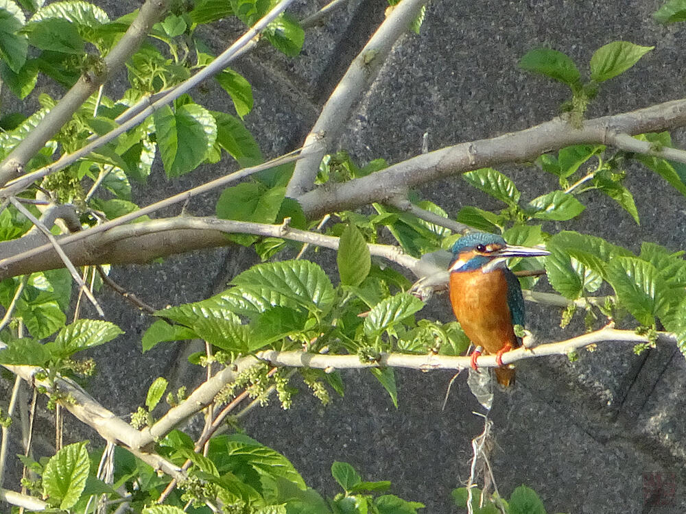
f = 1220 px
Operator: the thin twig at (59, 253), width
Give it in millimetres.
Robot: about 4 mm
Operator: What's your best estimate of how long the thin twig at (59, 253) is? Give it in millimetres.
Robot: about 92 mm
